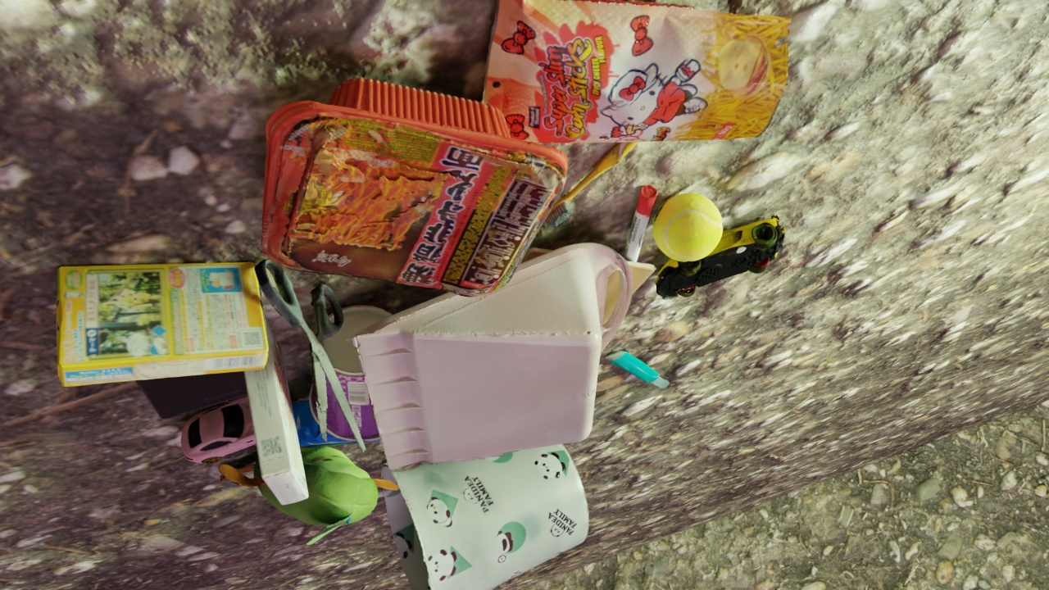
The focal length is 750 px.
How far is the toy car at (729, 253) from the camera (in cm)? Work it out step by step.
Opposite edges: (655, 281), (784, 238)
Physical span: about 14.8 cm
Span in the image = sqrt((784 - 655)^2 + (281 - 238)^2) = 136 px
Depth = focal length * physical span / span in the image = 750 * 14.8 / 136 = 81.6 cm
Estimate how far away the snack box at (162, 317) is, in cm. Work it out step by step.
Opposite edges: (58, 326), (265, 317)
Physical span: about 15.7 cm
Span in the image = sqrt((265 - 58)^2 + (326 - 317)^2) = 207 px
Depth = focal length * physical span / span in the image = 750 * 15.7 / 207 = 56.9 cm
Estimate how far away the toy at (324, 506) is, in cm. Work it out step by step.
Opposite edges: (219, 467), (397, 488)
Physical span: about 21.2 cm
Span in the image = sqrt((397 - 219)^2 + (488 - 467)^2) = 179 px
Depth = focal length * physical span / span in the image = 750 * 21.2 / 179 = 88.8 cm
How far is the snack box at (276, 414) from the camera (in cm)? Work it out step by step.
Opposite edges: (266, 325), (299, 502)
Physical span: about 16.0 cm
Span in the image = sqrt((299 - 266)^2 + (502 - 325)^2) = 180 px
Depth = focal length * physical span / span in the image = 750 * 16.0 / 180 = 66.7 cm
